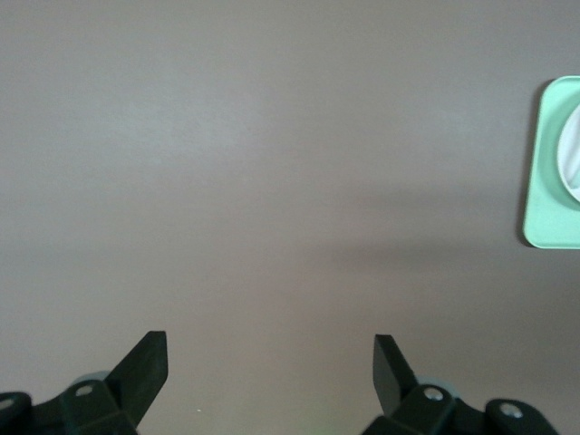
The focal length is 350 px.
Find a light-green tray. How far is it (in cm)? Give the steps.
Position in the image: (553, 212)
Edges: (551, 82), (551, 247)
Apparent size = 247 - 82 = 165 px
True size: about 25.8 cm
Distance from the camera = focal length * true size / apparent size = 350 * 25.8 / 165 = 54.7 cm
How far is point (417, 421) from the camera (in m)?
0.089
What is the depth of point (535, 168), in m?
0.548
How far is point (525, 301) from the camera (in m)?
0.591
